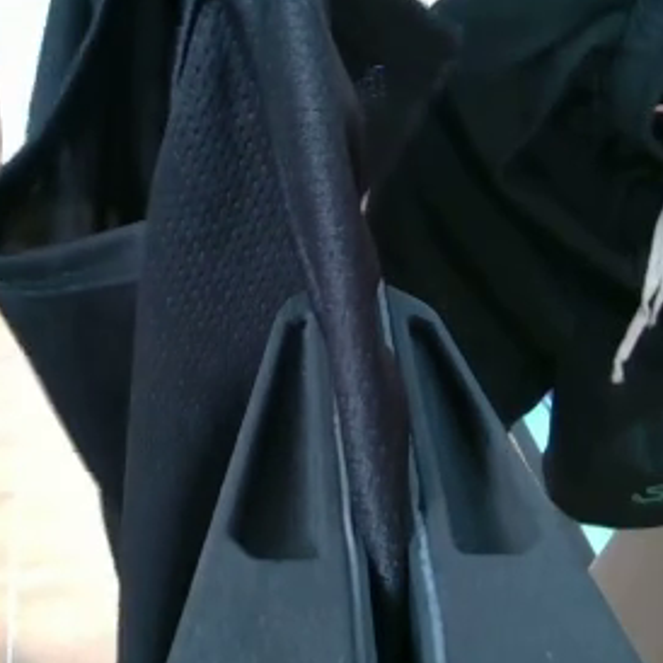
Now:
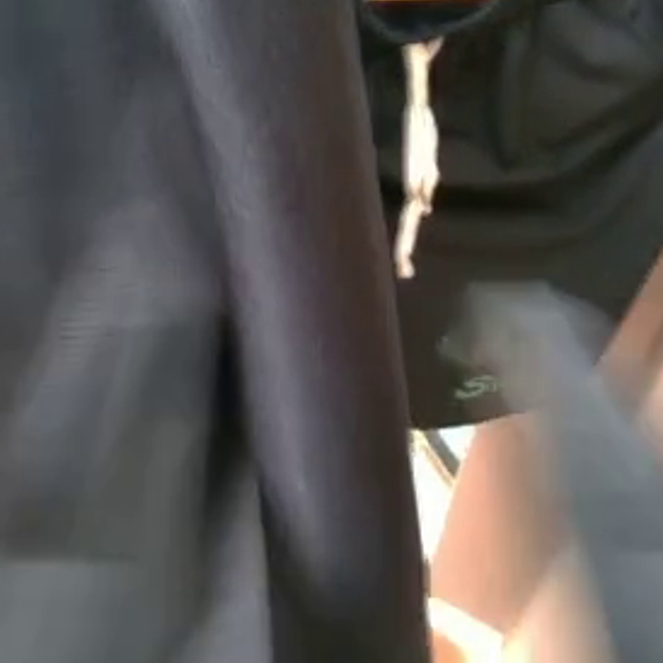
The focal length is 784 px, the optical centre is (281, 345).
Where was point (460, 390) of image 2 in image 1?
[639, 495]
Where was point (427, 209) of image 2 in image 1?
[652, 319]
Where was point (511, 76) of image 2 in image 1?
out of view
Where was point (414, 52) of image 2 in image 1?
out of view
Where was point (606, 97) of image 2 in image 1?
out of view
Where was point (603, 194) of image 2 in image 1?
out of view
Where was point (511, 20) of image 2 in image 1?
out of view
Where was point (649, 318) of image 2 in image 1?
out of view
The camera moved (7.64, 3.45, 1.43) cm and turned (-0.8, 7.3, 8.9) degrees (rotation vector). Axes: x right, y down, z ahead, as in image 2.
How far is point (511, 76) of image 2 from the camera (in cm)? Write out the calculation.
Same point in image 1: out of view, so can't triangulate
Depth by eye ~ 50.4 cm
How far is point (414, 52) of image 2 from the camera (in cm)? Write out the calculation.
Same point in image 1: out of view, so can't triangulate
Depth by eye ~ 47.3 cm
